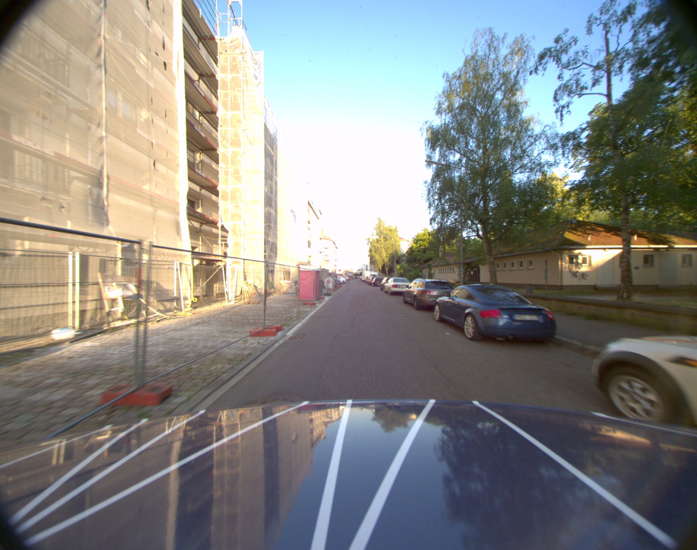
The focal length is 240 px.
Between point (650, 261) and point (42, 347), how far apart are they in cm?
3072

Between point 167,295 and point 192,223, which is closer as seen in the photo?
point 167,295

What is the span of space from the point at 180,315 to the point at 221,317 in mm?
1547

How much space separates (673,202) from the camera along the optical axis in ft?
29.1

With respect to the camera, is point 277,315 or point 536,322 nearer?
point 536,322

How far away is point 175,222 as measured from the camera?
11.9 metres

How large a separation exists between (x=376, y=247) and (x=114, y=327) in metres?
55.5

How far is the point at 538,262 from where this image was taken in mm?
20029

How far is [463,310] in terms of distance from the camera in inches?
244

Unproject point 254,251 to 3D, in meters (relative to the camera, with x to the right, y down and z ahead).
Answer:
(-5.80, -1.58, 14.90)

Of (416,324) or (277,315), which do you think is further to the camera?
(277,315)

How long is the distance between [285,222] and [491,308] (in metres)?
23.5

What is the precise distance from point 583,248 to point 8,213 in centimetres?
2692

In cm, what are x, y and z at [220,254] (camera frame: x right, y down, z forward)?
(-840, -148, 1587)

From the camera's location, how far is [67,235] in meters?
7.24

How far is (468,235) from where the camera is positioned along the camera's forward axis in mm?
17041

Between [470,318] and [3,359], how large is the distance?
9470 mm

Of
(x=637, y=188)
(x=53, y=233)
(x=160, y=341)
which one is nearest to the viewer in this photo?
(x=160, y=341)

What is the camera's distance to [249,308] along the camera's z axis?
12.5m

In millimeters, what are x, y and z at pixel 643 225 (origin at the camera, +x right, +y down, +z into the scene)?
(12820, -2287, 10697)

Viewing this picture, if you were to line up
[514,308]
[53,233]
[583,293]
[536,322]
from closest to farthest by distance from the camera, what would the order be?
[536,322]
[514,308]
[53,233]
[583,293]

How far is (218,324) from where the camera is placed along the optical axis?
27.8ft

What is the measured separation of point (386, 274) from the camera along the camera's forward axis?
7511cm
